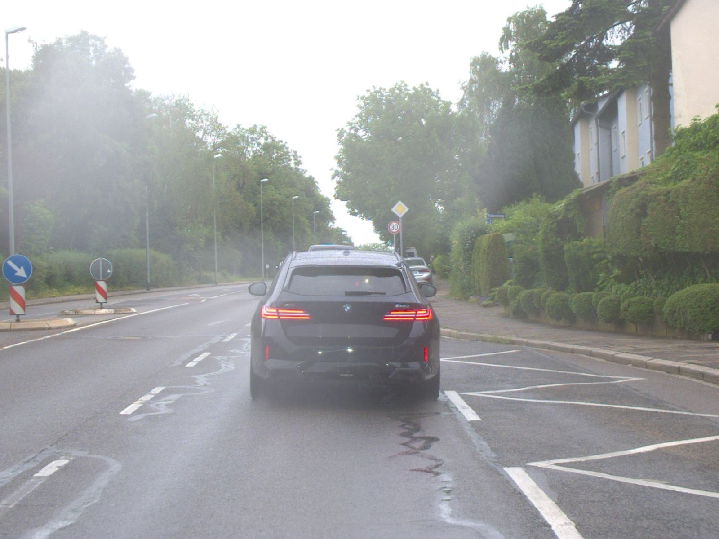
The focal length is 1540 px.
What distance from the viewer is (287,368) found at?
1420cm

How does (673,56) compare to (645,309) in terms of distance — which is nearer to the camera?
(645,309)

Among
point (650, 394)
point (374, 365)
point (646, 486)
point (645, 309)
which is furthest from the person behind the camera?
point (645, 309)

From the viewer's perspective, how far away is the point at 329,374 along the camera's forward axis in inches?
558

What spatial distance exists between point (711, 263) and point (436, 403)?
12187mm

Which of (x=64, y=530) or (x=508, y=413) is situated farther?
(x=508, y=413)

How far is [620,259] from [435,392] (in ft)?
47.7

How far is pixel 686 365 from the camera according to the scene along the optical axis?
762 inches

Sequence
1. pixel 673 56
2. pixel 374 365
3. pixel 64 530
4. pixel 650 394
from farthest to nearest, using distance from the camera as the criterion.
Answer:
pixel 673 56
pixel 650 394
pixel 374 365
pixel 64 530

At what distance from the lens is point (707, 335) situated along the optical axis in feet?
78.6

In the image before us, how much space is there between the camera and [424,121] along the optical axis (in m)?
70.4

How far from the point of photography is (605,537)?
8179mm

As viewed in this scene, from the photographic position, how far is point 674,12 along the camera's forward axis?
138 feet

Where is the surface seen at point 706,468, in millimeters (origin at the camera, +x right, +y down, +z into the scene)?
(2406, 1373, 10702)

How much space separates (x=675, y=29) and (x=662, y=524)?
1080 inches

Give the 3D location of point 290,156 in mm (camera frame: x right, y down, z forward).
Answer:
(-641, -1028, 14168)

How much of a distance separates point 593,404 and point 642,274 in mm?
12718

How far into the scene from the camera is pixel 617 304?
1034 inches

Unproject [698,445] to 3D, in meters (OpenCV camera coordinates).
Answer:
(2.63, 1.36, 11.98)

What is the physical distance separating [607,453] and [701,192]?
13.4m

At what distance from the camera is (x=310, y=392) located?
46.4 feet

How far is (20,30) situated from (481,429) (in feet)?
156

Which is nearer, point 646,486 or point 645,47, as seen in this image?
point 646,486
